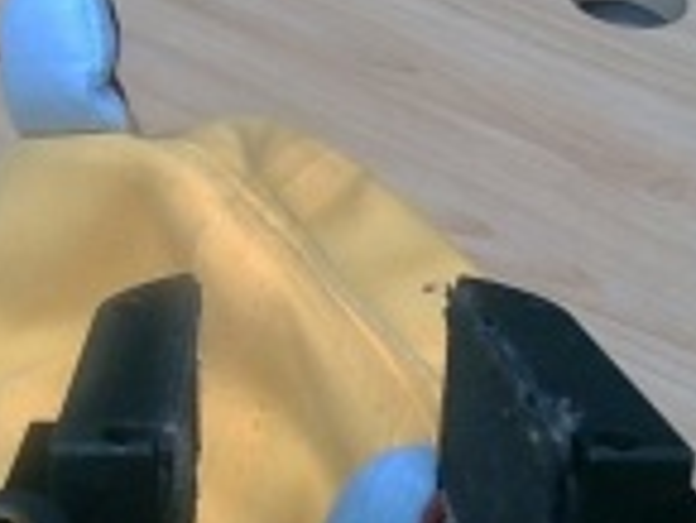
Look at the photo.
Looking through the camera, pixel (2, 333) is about 21 cm away.
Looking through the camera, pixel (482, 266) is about 35 cm away.
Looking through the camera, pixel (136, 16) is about 43 cm away.
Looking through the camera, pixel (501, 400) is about 9 cm away.
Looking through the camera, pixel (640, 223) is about 37 cm away.
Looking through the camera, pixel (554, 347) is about 9 cm away.
